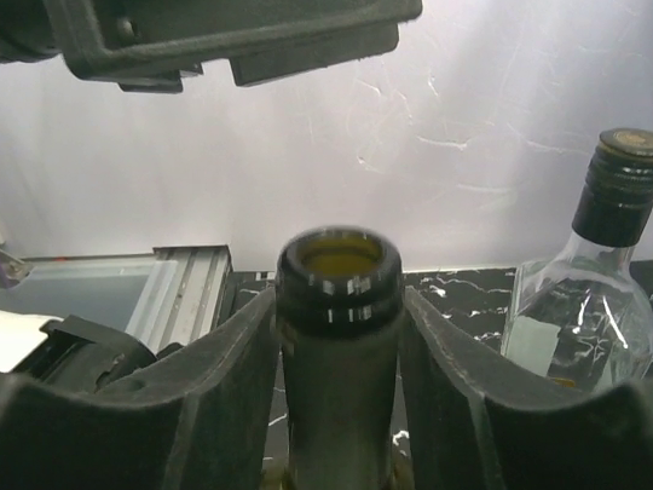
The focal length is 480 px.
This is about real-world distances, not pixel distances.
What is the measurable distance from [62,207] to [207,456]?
589 mm

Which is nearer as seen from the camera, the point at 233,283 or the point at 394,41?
the point at 394,41

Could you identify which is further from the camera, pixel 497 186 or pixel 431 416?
pixel 497 186

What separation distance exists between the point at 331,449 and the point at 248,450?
0.098 feet

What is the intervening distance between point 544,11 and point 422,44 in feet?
0.41

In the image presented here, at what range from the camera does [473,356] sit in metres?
0.09

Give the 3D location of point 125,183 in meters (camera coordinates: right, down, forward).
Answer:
(-0.235, -0.072, 0.559)

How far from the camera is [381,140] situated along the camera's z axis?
20.99 inches

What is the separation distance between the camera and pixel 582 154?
0.55 meters

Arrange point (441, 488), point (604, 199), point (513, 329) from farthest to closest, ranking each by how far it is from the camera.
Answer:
point (513, 329) > point (604, 199) > point (441, 488)

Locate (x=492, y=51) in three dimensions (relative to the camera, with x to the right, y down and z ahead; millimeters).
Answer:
(173, -201, 481)

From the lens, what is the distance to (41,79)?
1.614ft

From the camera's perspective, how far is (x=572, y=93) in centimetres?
50.8

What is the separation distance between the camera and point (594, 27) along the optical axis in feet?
1.54

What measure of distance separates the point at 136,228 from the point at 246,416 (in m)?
0.54

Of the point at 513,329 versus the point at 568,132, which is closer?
the point at 513,329

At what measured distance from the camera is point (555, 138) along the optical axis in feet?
1.76

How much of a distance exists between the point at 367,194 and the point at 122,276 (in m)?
0.31

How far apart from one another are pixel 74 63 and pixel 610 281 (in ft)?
0.73

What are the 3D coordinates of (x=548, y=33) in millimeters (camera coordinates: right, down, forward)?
(229, -218, 473)

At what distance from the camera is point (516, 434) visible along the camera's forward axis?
53 millimetres

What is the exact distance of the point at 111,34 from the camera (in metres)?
0.11

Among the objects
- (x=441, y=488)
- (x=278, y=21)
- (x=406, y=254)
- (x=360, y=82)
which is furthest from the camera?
(x=406, y=254)
